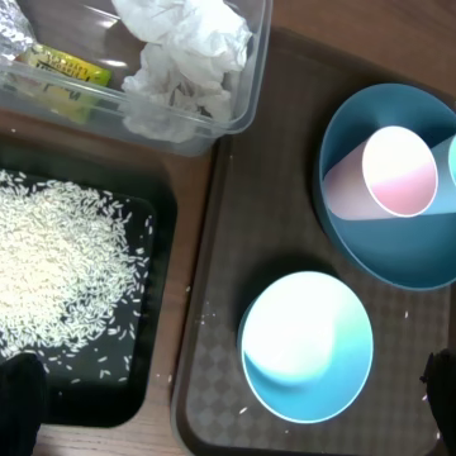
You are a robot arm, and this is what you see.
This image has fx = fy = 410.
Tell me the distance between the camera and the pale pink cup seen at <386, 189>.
377 mm
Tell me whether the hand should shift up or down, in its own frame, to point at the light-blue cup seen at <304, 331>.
down
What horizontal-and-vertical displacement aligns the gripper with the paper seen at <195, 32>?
left by 30 mm and up by 69 mm
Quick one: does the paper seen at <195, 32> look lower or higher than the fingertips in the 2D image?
higher
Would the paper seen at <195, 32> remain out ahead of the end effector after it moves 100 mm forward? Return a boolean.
true
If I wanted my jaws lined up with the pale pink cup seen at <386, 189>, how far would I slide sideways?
right by 141 mm
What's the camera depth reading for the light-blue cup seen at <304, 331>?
374 mm
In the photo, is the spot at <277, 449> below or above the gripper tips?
below
